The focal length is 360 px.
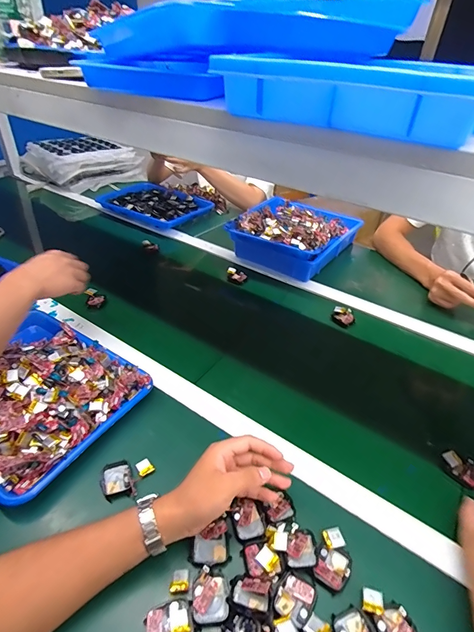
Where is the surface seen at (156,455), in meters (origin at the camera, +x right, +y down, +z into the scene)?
(-0.114, 0.199, 0.515)

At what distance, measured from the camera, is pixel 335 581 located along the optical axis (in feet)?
1.29

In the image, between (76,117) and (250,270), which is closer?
(76,117)

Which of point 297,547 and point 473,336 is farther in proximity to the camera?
point 473,336

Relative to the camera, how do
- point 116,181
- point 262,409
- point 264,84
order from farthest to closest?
point 116,181
point 262,409
point 264,84

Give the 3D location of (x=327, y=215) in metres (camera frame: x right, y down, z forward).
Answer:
(0.264, -0.294, 1.058)

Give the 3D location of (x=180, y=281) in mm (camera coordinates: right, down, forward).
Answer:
(-226, -138, 1425)

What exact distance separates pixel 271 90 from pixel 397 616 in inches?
20.11

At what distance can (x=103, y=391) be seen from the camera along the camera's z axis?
544 millimetres

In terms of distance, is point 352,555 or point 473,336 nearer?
point 352,555

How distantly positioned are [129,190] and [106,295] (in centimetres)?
56.0

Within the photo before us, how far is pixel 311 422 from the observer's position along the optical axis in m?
0.58

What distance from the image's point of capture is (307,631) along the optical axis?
0.35 meters

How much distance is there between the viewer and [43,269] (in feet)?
1.82

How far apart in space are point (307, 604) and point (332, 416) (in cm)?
25.7

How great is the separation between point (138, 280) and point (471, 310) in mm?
1073

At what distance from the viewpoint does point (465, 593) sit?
1.245ft

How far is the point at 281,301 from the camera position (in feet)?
2.63

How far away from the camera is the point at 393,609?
0.38 m

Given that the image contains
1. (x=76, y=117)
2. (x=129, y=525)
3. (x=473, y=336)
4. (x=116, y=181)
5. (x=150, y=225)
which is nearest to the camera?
(x=129, y=525)

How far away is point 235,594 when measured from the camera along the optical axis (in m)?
0.38

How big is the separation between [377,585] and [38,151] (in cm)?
145.0

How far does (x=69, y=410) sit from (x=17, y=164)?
1215mm
